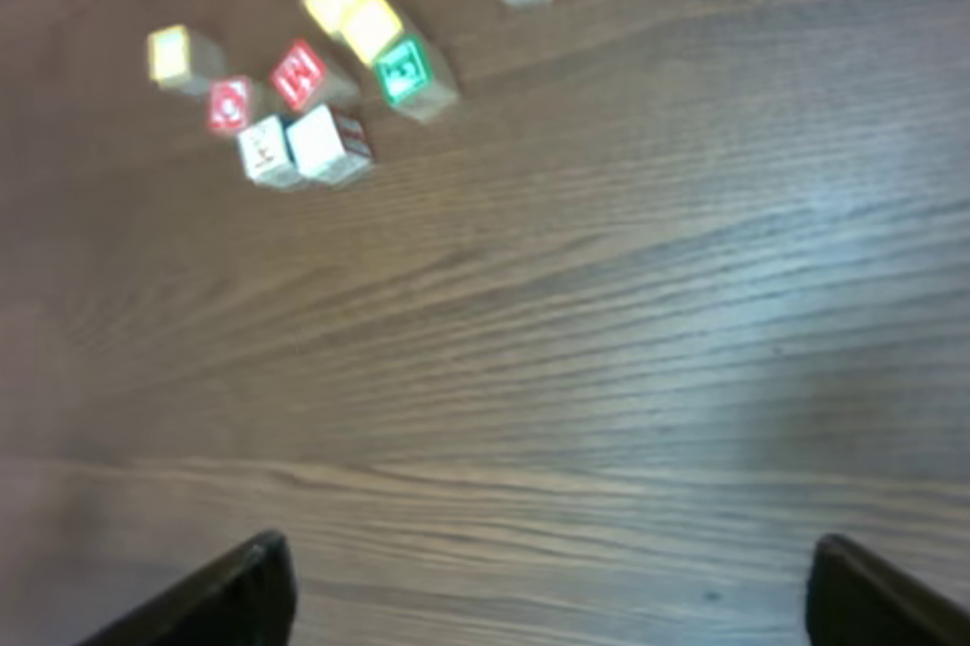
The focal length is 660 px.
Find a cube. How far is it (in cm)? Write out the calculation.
Pixel: (416, 77)
Edges: (391, 47), (438, 112)
Apparent span = sqrt((438 - 391)^2 + (112 - 47)^2) = 80 px
Real span: about 4.0 cm
Depth = focal length * real span / apparent span = 660 * 4.0 / 80 = 33.0 cm
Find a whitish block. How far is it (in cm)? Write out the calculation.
Pixel: (185, 57)
Edges: (186, 27), (186, 94)
Apparent span = 94 - 27 = 67 px
Real span: about 4.0 cm
Depth = focal length * real span / apparent span = 660 * 4.0 / 67 = 39.4 cm
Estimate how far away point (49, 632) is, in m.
0.503
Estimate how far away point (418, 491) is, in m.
0.376
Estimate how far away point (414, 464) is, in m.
0.377
